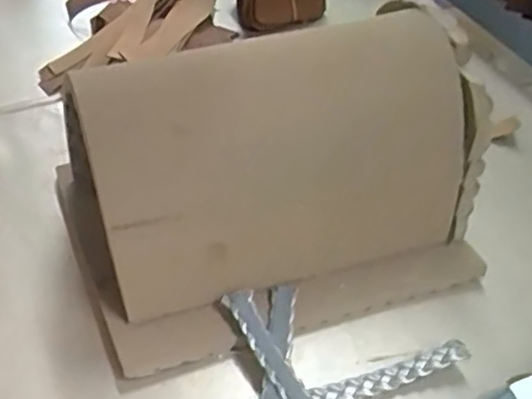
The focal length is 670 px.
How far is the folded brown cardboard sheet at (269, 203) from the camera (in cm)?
34.9
